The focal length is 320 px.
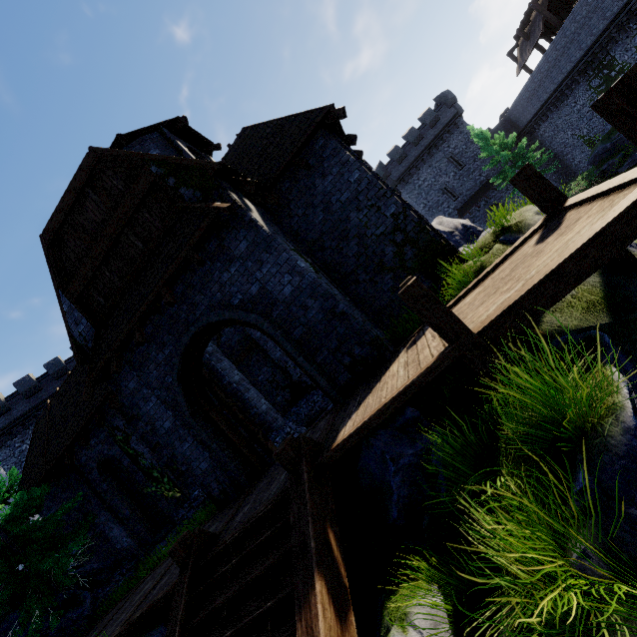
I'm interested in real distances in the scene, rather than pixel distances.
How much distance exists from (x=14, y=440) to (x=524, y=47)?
187 ft

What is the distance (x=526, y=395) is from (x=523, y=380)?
6.8 inches

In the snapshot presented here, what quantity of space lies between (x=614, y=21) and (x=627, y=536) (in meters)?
33.1

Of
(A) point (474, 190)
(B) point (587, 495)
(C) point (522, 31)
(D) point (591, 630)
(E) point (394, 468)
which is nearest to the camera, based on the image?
(D) point (591, 630)

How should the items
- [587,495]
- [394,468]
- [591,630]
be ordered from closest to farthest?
[591,630]
[587,495]
[394,468]

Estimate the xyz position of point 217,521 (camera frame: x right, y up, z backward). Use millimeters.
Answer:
(-2503, -5018, -7902)

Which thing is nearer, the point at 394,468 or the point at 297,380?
the point at 394,468

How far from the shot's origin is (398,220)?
937 centimetres

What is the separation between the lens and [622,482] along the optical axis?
2.29m

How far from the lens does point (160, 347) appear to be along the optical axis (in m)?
8.49

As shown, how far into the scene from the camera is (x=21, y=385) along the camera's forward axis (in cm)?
2842

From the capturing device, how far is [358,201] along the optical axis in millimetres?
9591

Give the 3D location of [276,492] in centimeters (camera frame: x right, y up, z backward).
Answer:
(-72, -294, -541)

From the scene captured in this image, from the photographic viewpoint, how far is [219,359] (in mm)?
11916

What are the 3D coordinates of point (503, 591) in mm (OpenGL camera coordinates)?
(1464, -2155, -2524)

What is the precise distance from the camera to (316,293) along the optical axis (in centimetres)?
716

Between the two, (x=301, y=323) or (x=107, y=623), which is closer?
(x=301, y=323)

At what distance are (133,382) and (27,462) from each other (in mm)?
12609

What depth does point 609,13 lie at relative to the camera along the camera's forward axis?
20717 millimetres

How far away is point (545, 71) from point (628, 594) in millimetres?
39331

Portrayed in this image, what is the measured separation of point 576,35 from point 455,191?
1564 cm

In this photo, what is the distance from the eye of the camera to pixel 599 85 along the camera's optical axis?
25.8 meters
